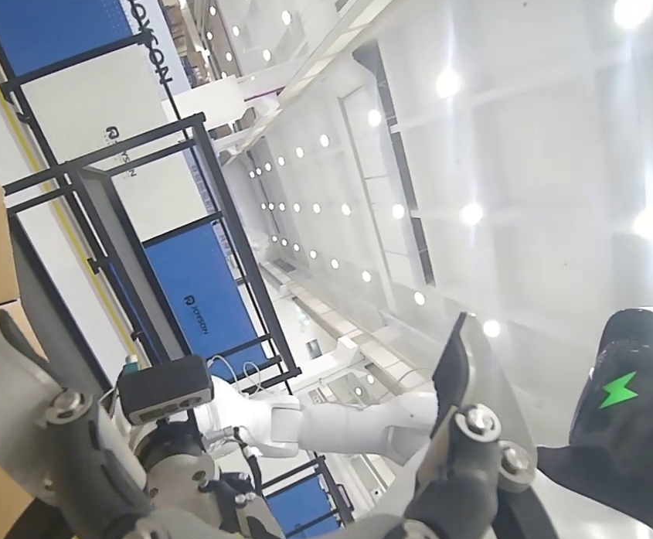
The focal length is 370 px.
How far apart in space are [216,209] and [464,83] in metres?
3.588

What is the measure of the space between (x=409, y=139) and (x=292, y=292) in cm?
314.6

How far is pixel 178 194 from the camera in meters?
2.873

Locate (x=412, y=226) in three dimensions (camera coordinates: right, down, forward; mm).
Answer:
(1338, -672, 6119)

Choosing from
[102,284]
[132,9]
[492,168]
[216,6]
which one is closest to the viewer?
[132,9]

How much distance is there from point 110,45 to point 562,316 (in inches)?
226.65

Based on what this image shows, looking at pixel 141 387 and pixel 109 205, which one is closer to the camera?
pixel 141 387

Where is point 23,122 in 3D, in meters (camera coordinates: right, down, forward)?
(-2.131, -1.061, 2.379)

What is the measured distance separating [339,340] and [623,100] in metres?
5.002

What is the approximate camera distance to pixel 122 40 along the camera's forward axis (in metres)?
2.544

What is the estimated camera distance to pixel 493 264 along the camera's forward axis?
555.6 cm

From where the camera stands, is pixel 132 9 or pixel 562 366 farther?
pixel 562 366

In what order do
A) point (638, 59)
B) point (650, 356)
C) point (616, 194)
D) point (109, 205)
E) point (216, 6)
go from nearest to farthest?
1. point (650, 356)
2. point (109, 205)
3. point (638, 59)
4. point (616, 194)
5. point (216, 6)

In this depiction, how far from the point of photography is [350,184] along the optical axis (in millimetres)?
6704

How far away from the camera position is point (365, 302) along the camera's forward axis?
7.647 meters

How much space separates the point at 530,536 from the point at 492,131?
5423 mm

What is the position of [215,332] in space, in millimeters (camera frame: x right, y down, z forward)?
(-960, 540, 3099)

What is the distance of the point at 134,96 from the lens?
8.616 ft

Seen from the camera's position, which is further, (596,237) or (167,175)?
(596,237)

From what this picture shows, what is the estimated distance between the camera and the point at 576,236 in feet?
15.253

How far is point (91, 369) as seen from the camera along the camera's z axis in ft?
4.023

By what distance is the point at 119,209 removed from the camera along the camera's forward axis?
3.796 feet

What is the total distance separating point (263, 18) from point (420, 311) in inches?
213.20
